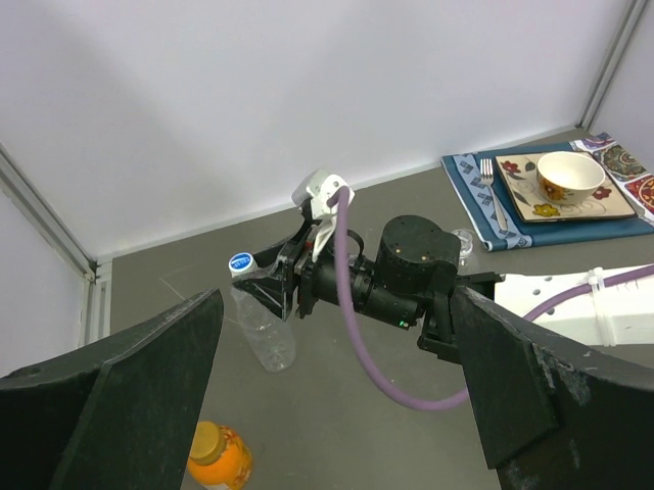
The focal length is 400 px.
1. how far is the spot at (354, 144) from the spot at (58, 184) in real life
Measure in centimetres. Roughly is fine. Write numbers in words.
fifty-five centimetres
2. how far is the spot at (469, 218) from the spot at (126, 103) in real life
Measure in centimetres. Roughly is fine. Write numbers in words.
sixty-four centimetres
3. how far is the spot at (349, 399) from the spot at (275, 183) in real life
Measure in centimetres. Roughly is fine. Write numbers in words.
forty-six centimetres
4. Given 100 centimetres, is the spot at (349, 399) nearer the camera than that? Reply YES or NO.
YES
